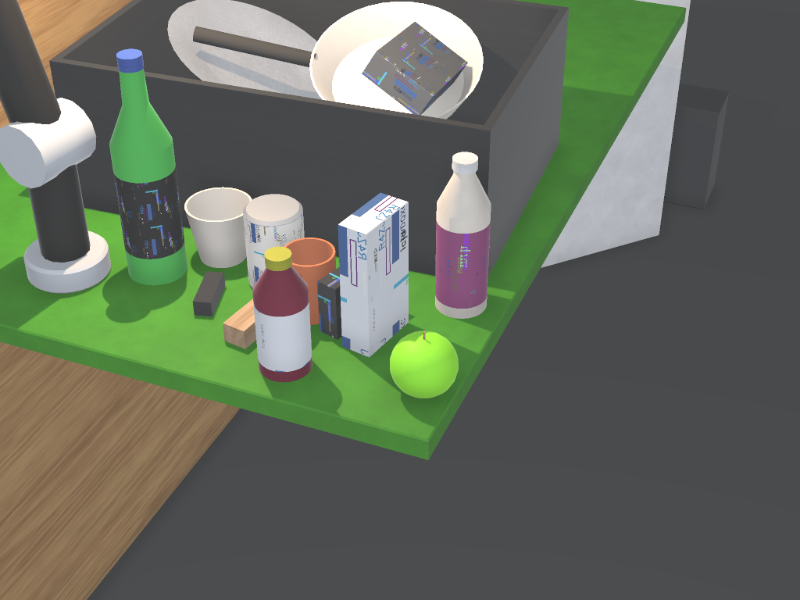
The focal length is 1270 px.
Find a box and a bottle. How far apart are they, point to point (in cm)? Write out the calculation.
Box: at (373, 273), depth: about 144.4 cm
Bottle: at (282, 319), depth: about 141.2 cm
Offset in the image plane: about 11.3 cm
Depth offset = 144.4 - 141.2 = 3.2 cm
Total distance = sqrt(offset in the image plane^2 + depth offset^2) = sqrt(11.3^2 + 3.2^2) = 11.7 cm
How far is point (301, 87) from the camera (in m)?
1.862
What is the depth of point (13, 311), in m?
1.580
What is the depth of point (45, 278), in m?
1.597
